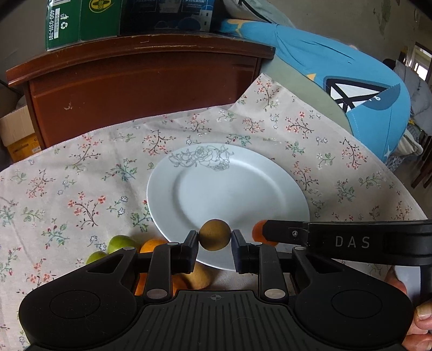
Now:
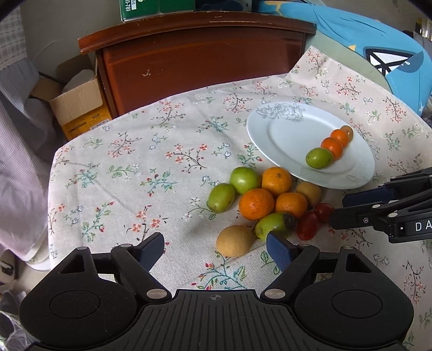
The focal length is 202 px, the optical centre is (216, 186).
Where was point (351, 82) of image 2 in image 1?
[303, 118]
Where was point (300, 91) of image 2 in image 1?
[243, 125]
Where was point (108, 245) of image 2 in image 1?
[14, 288]
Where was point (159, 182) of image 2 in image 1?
[56, 235]
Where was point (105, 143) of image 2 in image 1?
[27, 179]
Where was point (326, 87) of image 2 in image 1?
[274, 122]
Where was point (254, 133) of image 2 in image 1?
[154, 189]
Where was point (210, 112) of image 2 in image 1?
[125, 153]
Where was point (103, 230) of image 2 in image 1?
[11, 274]
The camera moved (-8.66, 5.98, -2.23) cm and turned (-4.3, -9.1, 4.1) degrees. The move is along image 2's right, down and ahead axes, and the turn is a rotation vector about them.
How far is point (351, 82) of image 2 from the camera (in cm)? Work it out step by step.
Match in image 1: (303, 118)
Lens distortion: too large to triangulate
Estimated depth: about 31.8 cm
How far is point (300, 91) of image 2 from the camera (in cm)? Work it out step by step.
Match in image 1: (243, 125)
Lens distortion: too large to triangulate
Estimated depth: about 39.1 cm
